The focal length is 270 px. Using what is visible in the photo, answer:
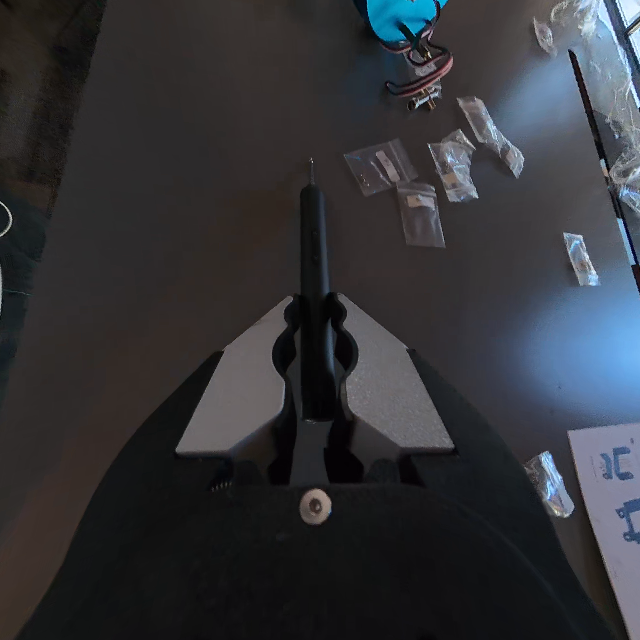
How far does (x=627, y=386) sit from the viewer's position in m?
0.28

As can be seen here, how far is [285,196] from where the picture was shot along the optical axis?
0.20 meters

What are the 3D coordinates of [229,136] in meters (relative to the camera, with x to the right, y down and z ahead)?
(-0.065, -0.132, 0.194)

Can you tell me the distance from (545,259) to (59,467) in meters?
0.42

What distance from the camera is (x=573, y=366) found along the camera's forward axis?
26.3 cm

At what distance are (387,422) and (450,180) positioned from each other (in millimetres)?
274

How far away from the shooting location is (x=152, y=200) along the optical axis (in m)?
0.17

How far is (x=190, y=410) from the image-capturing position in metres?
0.07

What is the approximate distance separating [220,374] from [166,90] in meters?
0.22

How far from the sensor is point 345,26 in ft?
0.86

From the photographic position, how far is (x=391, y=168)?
0.24 meters

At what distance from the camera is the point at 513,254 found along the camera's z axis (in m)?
0.27

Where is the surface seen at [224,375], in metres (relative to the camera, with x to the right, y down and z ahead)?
(-0.030, 0.017, 0.084)

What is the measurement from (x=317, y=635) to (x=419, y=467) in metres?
0.03

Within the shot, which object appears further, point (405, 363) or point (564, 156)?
point (564, 156)

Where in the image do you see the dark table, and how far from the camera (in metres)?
(193, 173), 0.179 metres

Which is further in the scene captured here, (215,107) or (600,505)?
(600,505)

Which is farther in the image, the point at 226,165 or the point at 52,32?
the point at 52,32

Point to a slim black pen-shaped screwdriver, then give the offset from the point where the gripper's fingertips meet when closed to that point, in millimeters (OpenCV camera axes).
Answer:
(314, 256), offset (-2, -24, 3)
